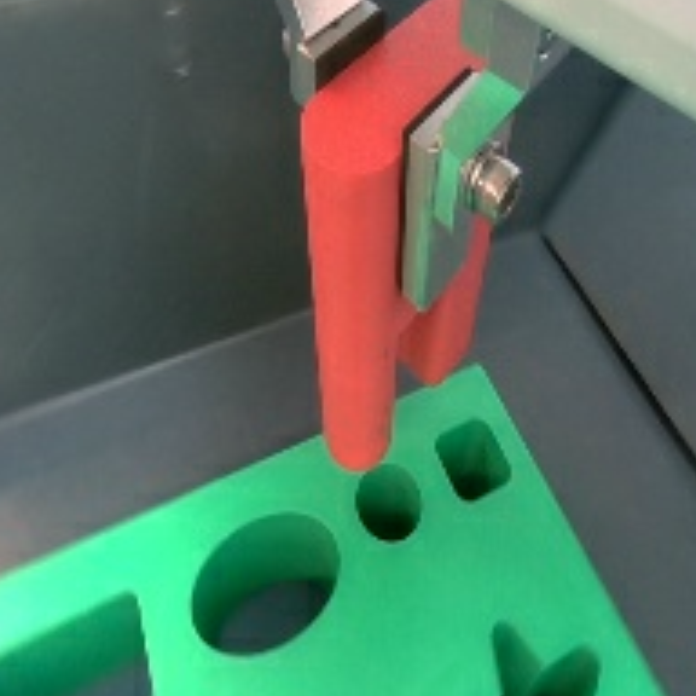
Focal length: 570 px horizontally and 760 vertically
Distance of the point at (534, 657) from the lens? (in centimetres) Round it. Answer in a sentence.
From where the picture was taken, the point at (534, 657) is about 20cm away.
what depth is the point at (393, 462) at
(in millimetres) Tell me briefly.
The camera is separated from the point at (393, 462) by 235mm.
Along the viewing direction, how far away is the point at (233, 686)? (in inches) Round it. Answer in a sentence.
The z-distance from the camera to the point at (233, 686) is 8in.
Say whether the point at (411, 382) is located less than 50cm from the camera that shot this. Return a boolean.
true
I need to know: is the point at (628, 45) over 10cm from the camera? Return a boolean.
false
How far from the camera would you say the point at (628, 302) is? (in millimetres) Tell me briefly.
The camera is separated from the point at (628, 302) by 331mm.
